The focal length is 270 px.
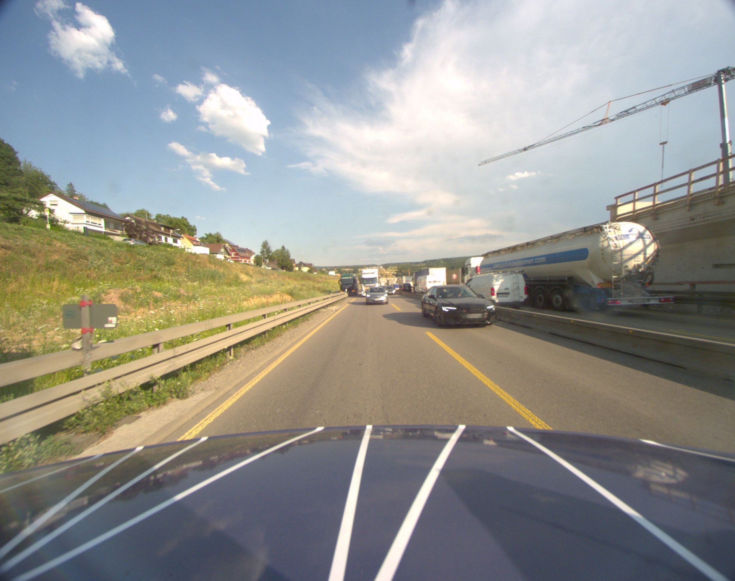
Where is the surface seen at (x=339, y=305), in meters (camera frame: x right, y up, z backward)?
(-2.23, -1.25, -22.58)

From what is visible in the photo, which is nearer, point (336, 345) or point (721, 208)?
point (336, 345)

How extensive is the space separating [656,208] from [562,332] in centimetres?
1413

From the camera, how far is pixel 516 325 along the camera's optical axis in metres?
9.40

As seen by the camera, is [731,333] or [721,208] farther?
[721,208]

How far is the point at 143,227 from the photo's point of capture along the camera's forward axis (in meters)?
61.0

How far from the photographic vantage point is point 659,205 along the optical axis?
17.0m

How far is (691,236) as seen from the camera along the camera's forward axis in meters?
13.6

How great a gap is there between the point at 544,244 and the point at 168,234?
89.2 m

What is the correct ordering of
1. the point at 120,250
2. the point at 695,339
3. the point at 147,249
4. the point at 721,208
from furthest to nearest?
the point at 147,249 → the point at 120,250 → the point at 721,208 → the point at 695,339

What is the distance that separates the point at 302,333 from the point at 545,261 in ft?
40.0

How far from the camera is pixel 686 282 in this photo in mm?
14329

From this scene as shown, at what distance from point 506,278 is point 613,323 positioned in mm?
4197

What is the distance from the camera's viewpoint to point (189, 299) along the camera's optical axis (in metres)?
18.0

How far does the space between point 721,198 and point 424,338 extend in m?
15.4

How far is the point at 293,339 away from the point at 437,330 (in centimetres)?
484

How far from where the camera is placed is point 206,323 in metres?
9.12

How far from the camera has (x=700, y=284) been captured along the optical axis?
40.9ft

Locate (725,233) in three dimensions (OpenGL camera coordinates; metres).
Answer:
(16.41, 2.62, -12.38)

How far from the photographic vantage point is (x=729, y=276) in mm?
12567

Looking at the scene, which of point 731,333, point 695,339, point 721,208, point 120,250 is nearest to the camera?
point 695,339

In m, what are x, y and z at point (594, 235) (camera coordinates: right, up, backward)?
(9.19, 2.23, -10.98)

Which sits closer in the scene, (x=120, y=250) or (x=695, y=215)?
(x=695, y=215)
